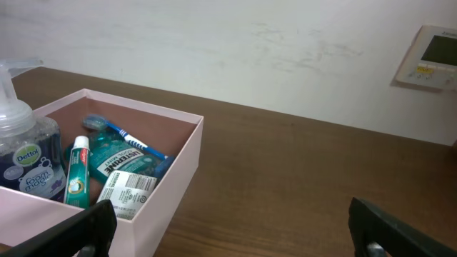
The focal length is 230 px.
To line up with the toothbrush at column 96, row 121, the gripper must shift left.
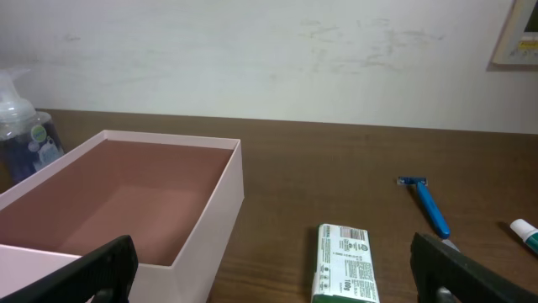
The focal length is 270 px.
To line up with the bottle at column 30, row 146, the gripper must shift left.
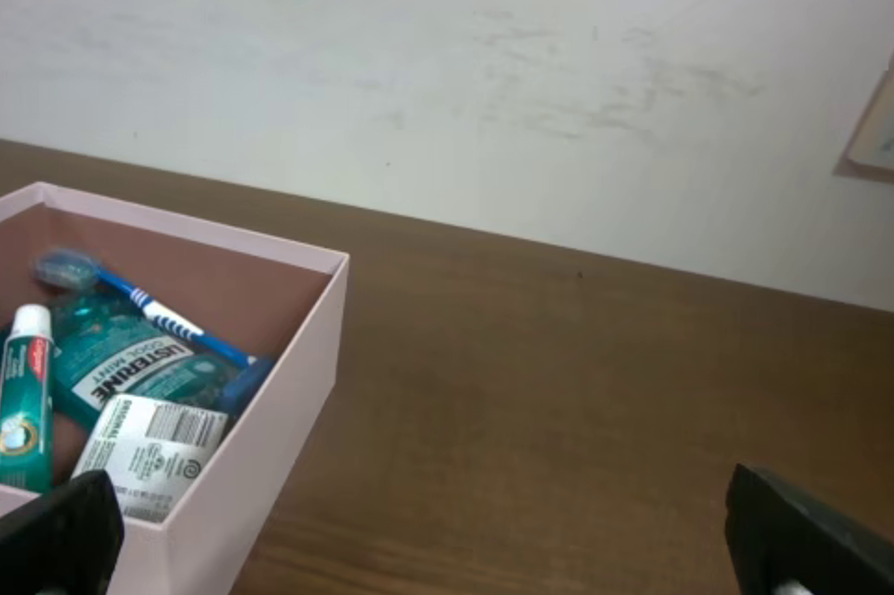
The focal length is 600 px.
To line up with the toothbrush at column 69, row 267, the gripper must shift left.
